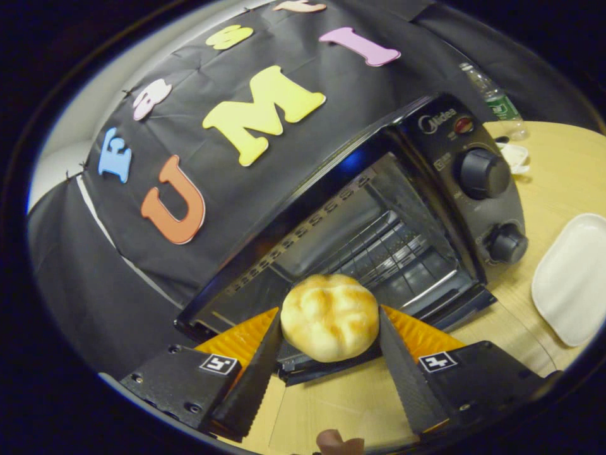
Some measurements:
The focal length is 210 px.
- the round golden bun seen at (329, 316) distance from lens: 11.4 centimeters
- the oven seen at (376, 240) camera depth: 29.6 centimeters
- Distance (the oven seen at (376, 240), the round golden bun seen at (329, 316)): 21.0 centimeters
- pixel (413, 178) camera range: 10.5 centimeters
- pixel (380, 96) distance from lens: 47.4 centimeters
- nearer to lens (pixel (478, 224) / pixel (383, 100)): pixel (478, 224)
